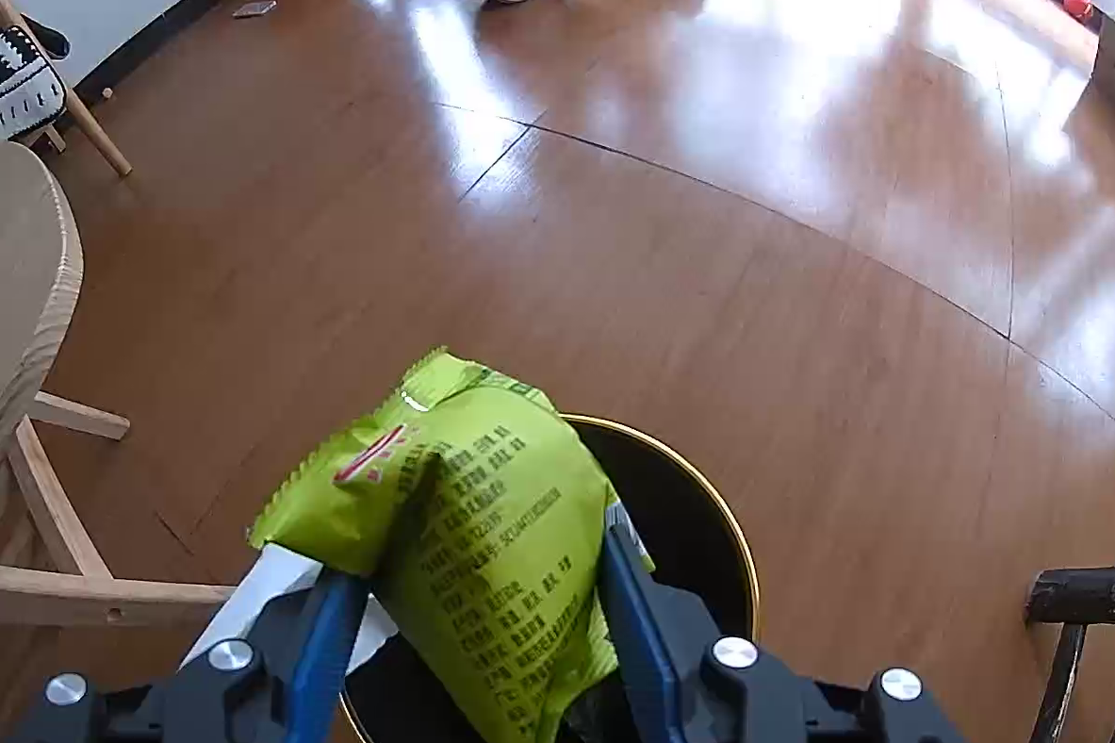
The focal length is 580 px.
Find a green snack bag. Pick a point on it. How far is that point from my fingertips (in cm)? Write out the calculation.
Where the fingertips would meet: at (488, 563), depth ≈ 12.9 cm
Green snack bag: at (462, 494), depth ≈ 9.8 cm
Ahead = object depth - fingertip depth = 9.8 - 12.9 = -3.1 cm
Right of the fingertips ≈ -0.5 cm
Down from the fingertips ≈ -2.1 cm
Straight-line distance = √(ahead² + right² + down²) = √((-3.1)² + (-0.5)² + (-2.1)²) = 3.8 cm
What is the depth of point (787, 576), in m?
0.51
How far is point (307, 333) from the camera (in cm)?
75.6
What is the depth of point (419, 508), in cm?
10.0
